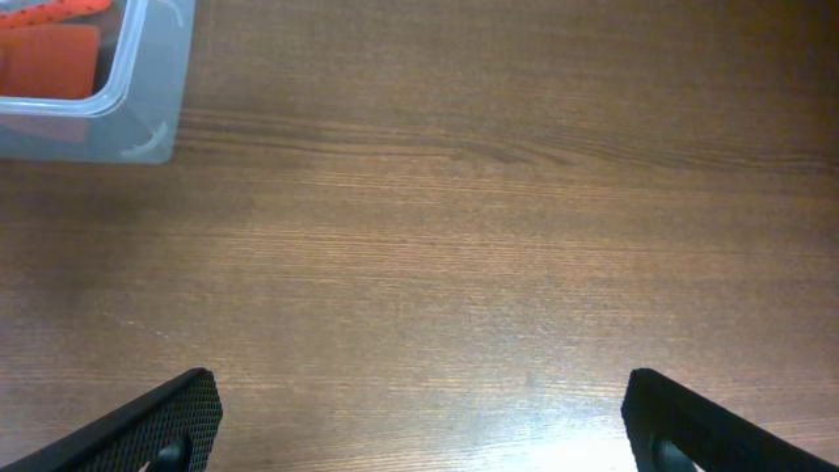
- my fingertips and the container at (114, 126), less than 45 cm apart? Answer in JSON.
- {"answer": true}
